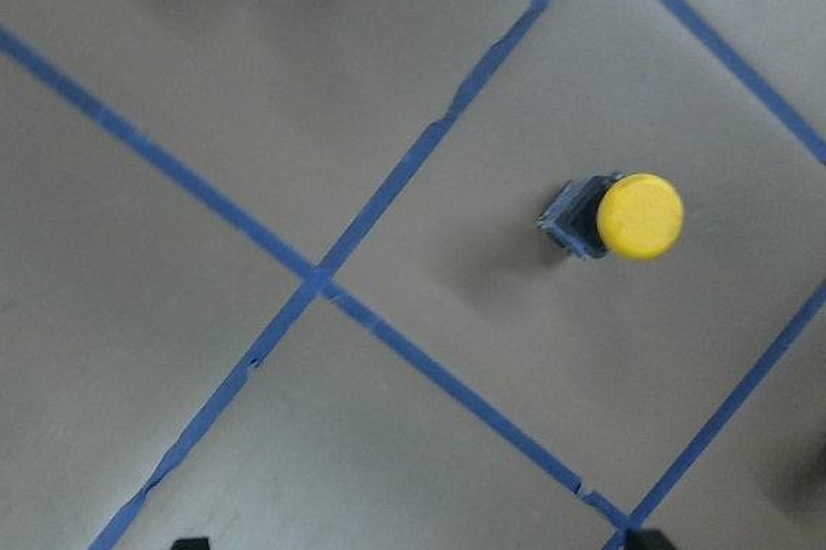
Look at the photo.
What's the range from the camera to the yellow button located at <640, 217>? 30cm
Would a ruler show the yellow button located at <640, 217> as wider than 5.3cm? No
